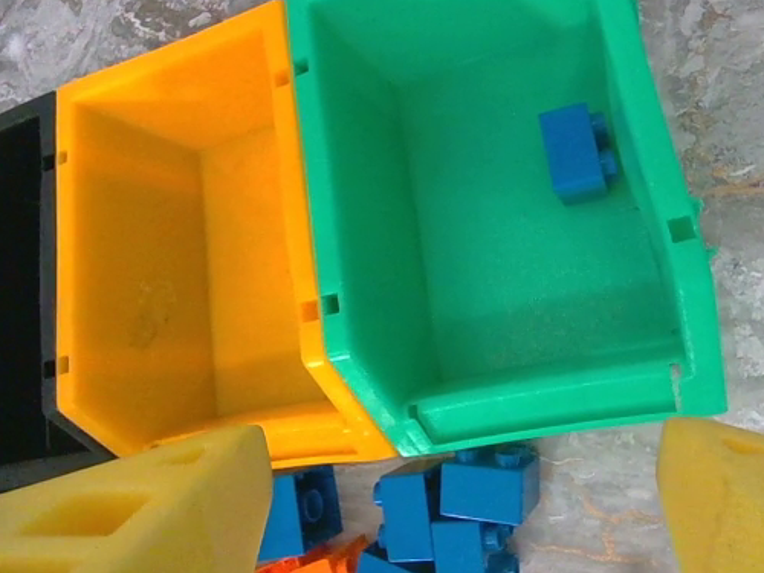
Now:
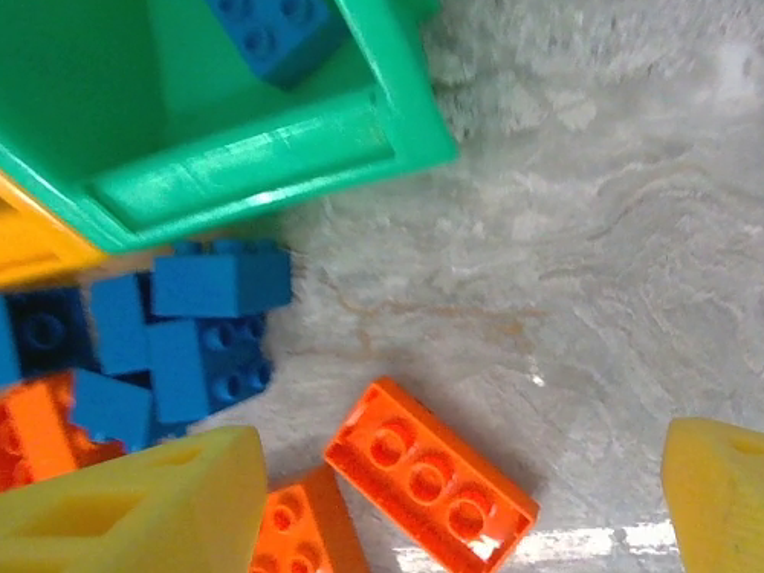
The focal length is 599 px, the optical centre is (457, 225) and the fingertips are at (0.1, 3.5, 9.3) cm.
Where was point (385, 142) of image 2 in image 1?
[671, 397]
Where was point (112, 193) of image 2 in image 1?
[428, 413]
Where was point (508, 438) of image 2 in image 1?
out of view
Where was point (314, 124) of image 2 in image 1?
[616, 379]
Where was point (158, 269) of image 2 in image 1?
[446, 474]
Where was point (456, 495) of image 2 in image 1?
out of view
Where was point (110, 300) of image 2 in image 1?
[399, 496]
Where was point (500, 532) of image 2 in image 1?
out of view
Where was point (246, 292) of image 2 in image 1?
[524, 502]
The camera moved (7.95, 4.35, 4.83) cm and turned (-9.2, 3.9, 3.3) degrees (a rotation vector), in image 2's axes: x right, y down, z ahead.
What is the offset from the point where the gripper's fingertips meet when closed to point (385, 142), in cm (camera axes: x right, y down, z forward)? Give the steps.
Match in image 1: (671, 397)
Lens distortion: small
Corrected for the turn = (671, 397) rotated by (9.2, -3.9, -3.3) degrees = (627, 283)
Parallax in x = 627 - 385 = 242 px
Pixels from centre = 627 - 457 = 170 px
Depth = (focal length · move right - pixels from centre · move ahead) / parallax = (599 · 7.95 - 170 · 4.83) / 242 = (4762.05 - 821.1) / 242 = 3940.95 / 242 = 16.3 cm
Right of the camera = (x - centre x) · depth / focal length = (385 - 457) · 16.3 / 599 = -2.0 cm
Down from the camera = (y - centre y) · depth / focal length = (142 - 225) · 16.3 / 599 = -2.3 cm
Offset = (right, down, depth) - fingertips = (-2.0, -2.3, 16.3) - (0.1, 3.5, 9.3) = (-2.1, -5.8, 7.0) cm
Between the fingers? no
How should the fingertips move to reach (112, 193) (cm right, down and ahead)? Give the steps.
Match in image 1: (428, 413)
Lens distortion: small
Corrected for the turn = (428, 413) rotated by (9.2, -3.9, -3.3) degrees = (397, 315)
Parallax in x = 397 - 112 = 285 px
Pixels from centre = 397 - 457 = -60 px
Depth = (focal length · move right - pixels from centre · move ahead) / parallax = (599 · 7.95 - (-60) · 4.83) / 285 = (4762.05 - (-289.8)) / 285 = 5051.85 / 285 = 17.7 cm
Right of the camera = (x - centre x) · depth / focal length = (112 - 457) · 17.7 / 599 = -10.2 cm
Down from the camera = (y - centre y) · depth / focal length = (193 - 225) · 17.7 / 599 = -0.9 cm
Offset = (right, down, depth) - fingertips = (-10.2, -0.9, 17.7) - (0.1, 3.5, 9.3) = (-10.3, -4.4, 8.4) cm
Between the fingers? no
